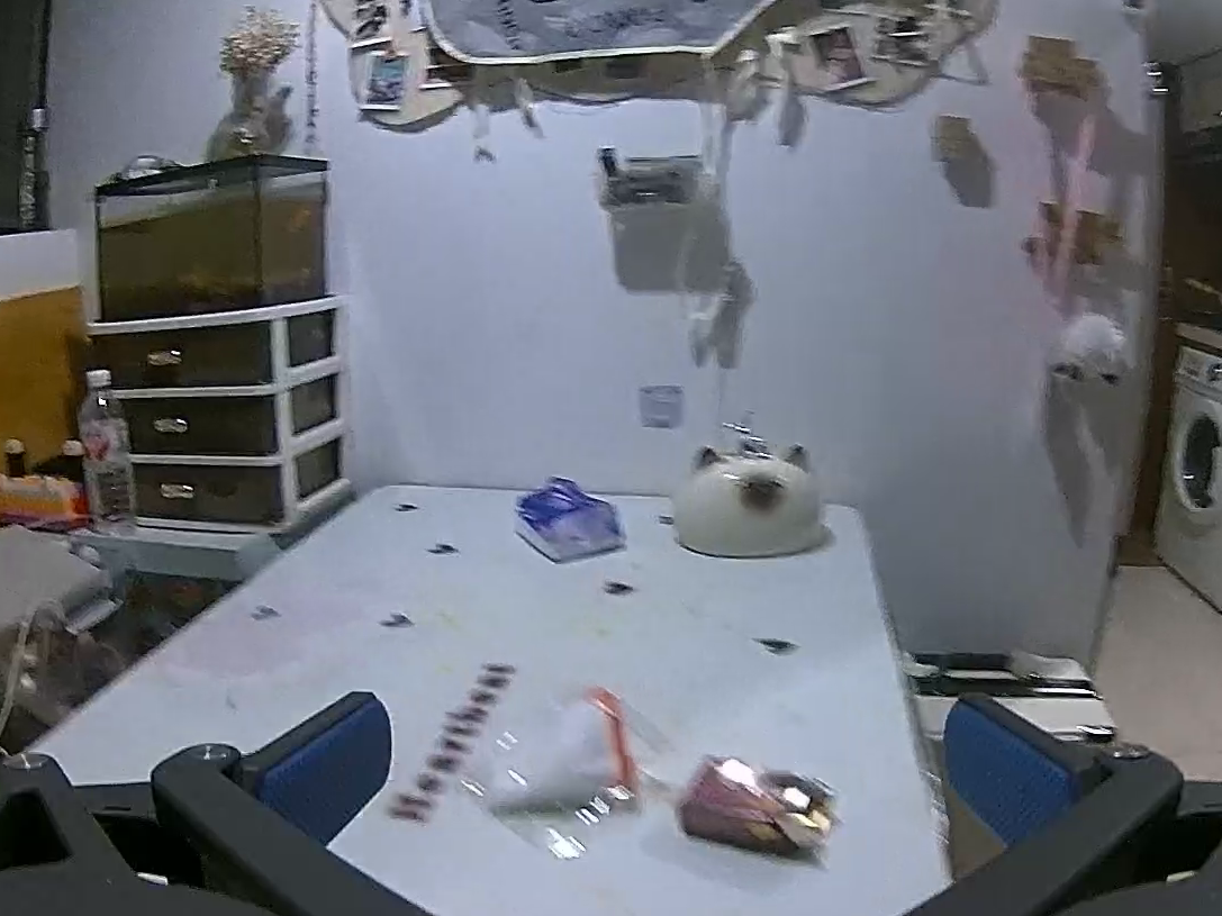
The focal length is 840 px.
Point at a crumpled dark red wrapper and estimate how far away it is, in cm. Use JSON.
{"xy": [760, 800], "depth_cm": 50.1}
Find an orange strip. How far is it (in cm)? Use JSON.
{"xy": [615, 746], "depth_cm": 53.9}
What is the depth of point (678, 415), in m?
1.132
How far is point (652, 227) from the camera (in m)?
1.059
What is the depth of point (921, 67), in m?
0.944
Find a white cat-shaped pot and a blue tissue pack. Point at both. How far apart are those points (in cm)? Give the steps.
White cat-shaped pot: pixel (749, 513), depth ≈ 93.7 cm
Blue tissue pack: pixel (569, 516), depth ≈ 93.9 cm
Difference in the image plane ≈ 20.2 cm
Depth difference = 93.9 − 93.7 = 0.2 cm
Straight-line distance = √(difference in the image plane² + depth difference²) = √(20.2² + 0.2²) = 20.2 cm
